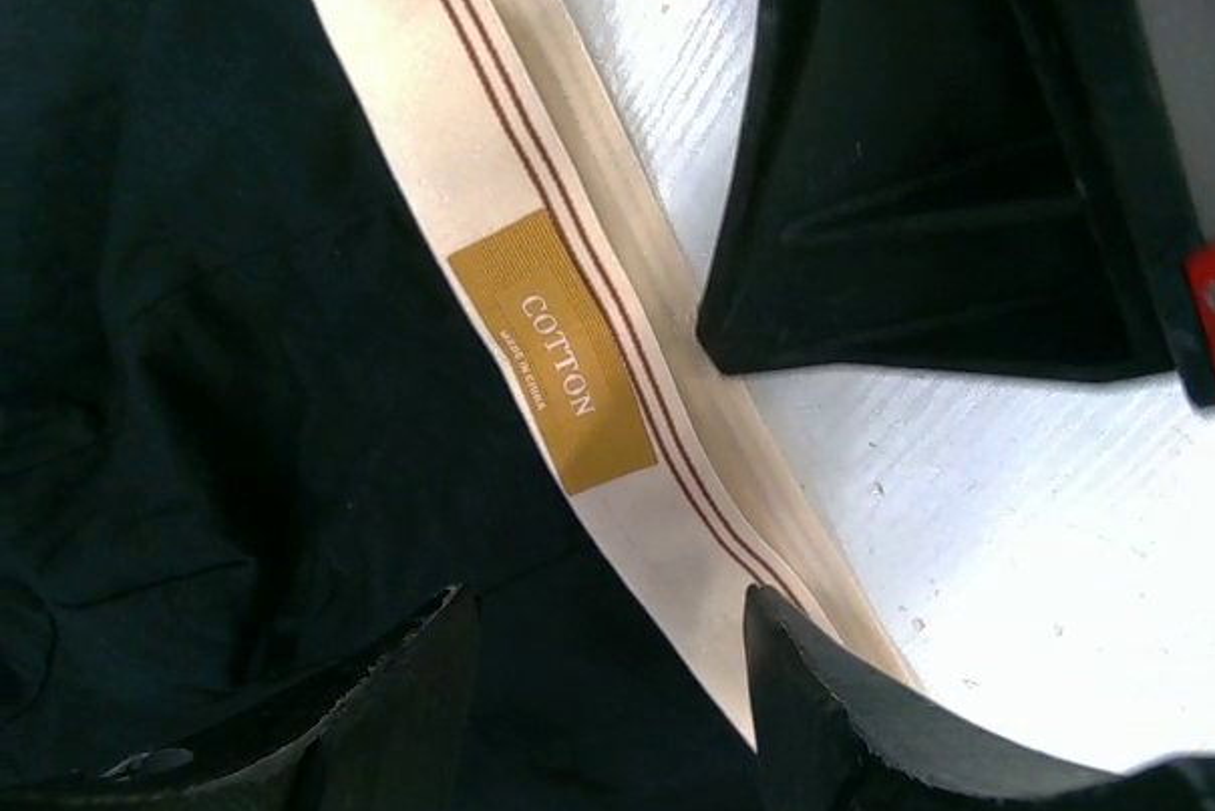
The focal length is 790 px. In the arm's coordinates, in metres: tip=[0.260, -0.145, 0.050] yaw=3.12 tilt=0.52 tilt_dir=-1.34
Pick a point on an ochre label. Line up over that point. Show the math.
Ochre label: at (519, 278)
Going straight down, the gripper lands at: (637, 534)
Gap right in the picture ≈ -0.023 m
Gap up in the picture ≈ 0.056 m
Picture right, in the arm's axes = (cos(yaw), sin(yaw)) = (cos(3.12), sin(3.12)) = (-1.000, 0.022)
Picture up, in the arm's axes = (-sin(yaw), cos(yaw)) = (-0.022, -1.000)
Move = gap right * picture right + gap up * picture up = -0.023 * (-1.000, 0.022) + 0.056 * (-0.022, -1.000) = (0.022, -0.057) m
New position = tip + move = (0.260, -0.145) + (0.022, -0.057) = (0.282, -0.202) m
Distance to move = sqrt(0.022^2 + (-0.057)^2) = 0.061 m
Lined up to begin with (within 0.02 m)? 0.061 >= 0.02, so no
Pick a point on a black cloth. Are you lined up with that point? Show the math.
Black cloth: at (266, 441)
Going straight down, the gripper lands at: (637, 534)
Gap right in the picture ≈ -0.083 m
Gap up in the picture ≈ 0.019 m
Picture right, in the arm's axes = (cos(yaw), sin(yaw)) = (cos(3.12), sin(3.12)) = (-1.000, 0.022)
Picture up, in the arm's axes = (-sin(yaw), cos(yaw)) = (-0.022, -1.000)
Move = gap right * picture right + gap up * picture up = -0.083 * (-1.000, 0.022) + 0.019 * (-0.022, -1.000) = (0.083, -0.021) m
New position = tip + move = (0.260, -0.145) + (0.083, -0.021) = (0.343, -0.166) m
Distance to move = sqrt(0.083^2 + (-0.021)^2) = 0.086 m
Lined up (within 0.02 m)? 0.086 >= 0.02, so no
